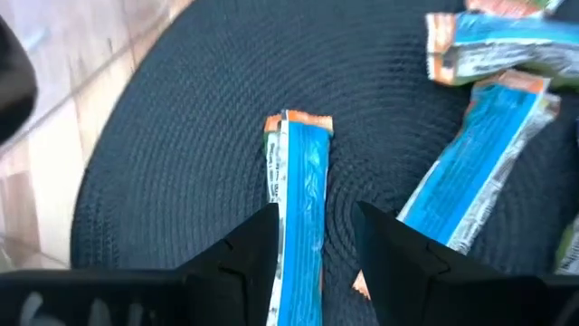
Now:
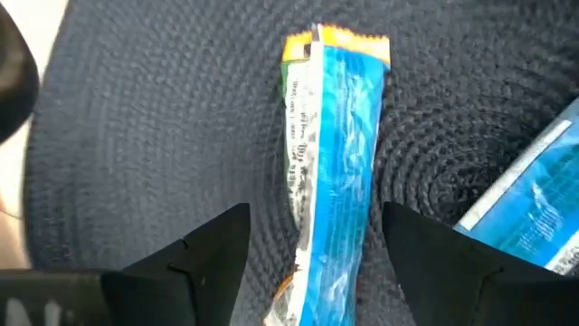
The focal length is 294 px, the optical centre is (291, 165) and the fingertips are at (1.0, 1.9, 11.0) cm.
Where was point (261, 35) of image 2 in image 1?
[250, 117]
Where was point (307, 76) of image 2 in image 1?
[279, 140]
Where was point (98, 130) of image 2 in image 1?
[130, 183]
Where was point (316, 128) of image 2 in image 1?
[285, 171]
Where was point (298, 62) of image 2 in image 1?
[273, 131]
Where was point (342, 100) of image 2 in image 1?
[301, 153]
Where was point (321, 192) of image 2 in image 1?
[289, 213]
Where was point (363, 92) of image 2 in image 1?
[314, 149]
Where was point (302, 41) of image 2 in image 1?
[276, 119]
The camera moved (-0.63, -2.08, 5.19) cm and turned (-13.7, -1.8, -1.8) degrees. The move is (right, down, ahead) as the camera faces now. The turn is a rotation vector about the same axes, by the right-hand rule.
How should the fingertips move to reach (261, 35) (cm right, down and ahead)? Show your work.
In image 1: (250, 117)
Lens distortion: small
With the camera's turn undone = (250, 117) rotated by (13.7, 1.8, 1.8) degrees = (260, 39)
Parallax in y = 39 - 35 = 4 px, too small to triangulate
Depth ≈ 12.1 cm
Right of the camera = (x - centre x) * depth / focal length = (261 - 291) * 12.1 / 294 = -1.2 cm
Down from the camera = (y - centre y) * depth / focal length = (35 - 165) * 12.1 / 294 = -5.4 cm
From the fingertips = (right, down, depth) - fingertips = (-1.2, -5.4, 12.1) - (1.0, 1.9, 11.0) = (-2.2, -7.3, 1.1) cm
Between the fingers? no
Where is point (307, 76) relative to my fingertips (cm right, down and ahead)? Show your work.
In image 1: (279, 140)
Lens distortion: small
With the camera's turn undone = (279, 140) rotated by (13.7, 1.8, 1.8) degrees = (290, 66)
Parallax in x = 290 - 307 = -17 px
Pixels from centre = 290 - 291 = -1 px
Depth = (focal length * move right - pixels from centre * move ahead) / parallax = (294 * (-0.63) - (-1) * 5.19) / (-17) = (-185.22 - (-5.19)) / (-17) = -180.03 / (-17) = 10.6 cm
Right of the camera = (x - centre x) * depth / focal length = (307 - 291) * 10.6 / 294 = 0.6 cm
Down from the camera = (y - centre y) * depth / focal length = (76 - 165) * 10.6 / 294 = -3.2 cm
From the fingertips = (right, down, depth) - fingertips = (0.6, -3.2, 10.6) - (1.0, 1.9, 11.0) = (-0.4, -5.1, -0.4) cm
Between the fingers? no
